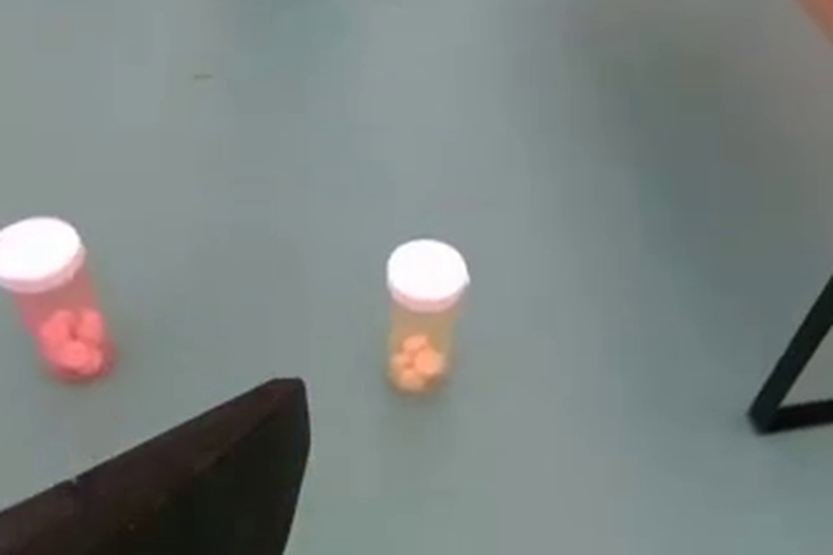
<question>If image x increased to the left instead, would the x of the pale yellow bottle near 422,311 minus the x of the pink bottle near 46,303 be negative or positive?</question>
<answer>negative</answer>
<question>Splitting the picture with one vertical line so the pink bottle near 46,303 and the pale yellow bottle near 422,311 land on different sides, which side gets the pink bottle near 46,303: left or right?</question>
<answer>left</answer>
